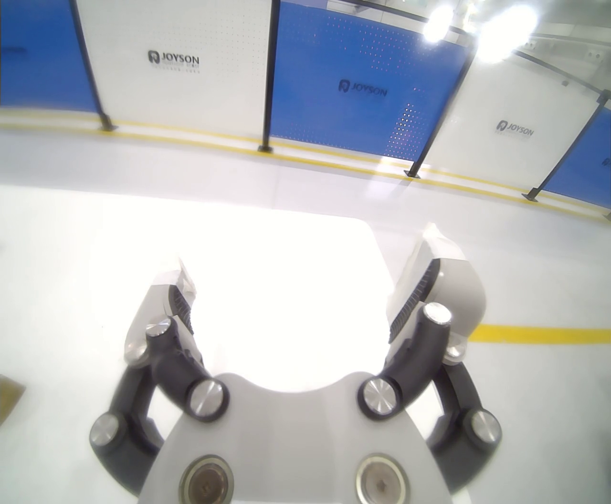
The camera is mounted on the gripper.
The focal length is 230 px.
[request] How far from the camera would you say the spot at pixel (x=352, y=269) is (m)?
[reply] 0.390 meters
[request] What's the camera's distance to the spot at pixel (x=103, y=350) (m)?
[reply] 0.244 meters
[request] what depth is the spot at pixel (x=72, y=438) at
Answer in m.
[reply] 0.184 meters
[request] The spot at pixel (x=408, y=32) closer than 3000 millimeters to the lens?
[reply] yes
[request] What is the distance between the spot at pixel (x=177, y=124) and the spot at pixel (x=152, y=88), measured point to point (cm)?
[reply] 31.9 centimeters
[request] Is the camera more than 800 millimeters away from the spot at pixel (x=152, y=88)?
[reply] yes
